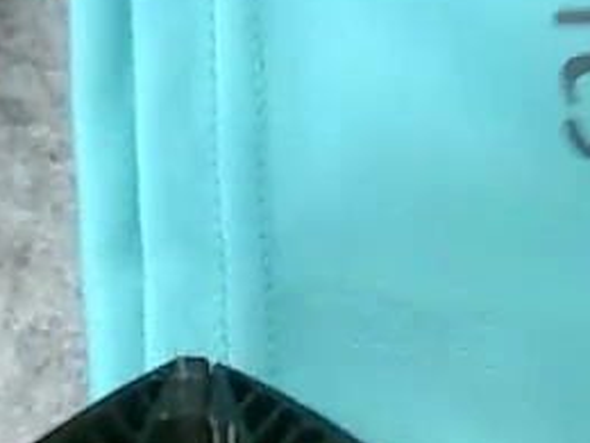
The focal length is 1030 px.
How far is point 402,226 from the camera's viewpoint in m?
0.14

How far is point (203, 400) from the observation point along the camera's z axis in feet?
0.40

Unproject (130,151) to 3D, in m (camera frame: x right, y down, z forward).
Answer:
(-0.023, -0.010, 0.144)

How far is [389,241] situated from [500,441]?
31 millimetres

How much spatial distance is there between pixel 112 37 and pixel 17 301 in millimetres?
42

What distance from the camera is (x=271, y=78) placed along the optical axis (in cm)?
14.1

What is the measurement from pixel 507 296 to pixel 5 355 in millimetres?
73

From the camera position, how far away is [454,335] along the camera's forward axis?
0.466ft

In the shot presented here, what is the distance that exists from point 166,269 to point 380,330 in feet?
0.10

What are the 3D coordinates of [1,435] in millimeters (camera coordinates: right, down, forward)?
(-44, 32, 154)

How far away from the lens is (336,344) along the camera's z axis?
142 mm

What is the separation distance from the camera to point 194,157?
141 mm

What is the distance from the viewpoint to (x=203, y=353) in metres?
0.14

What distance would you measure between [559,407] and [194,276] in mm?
53

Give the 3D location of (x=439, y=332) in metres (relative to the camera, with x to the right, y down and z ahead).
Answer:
(0.020, 0.015, 0.142)

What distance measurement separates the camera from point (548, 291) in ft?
0.47

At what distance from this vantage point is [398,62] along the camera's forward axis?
140 mm
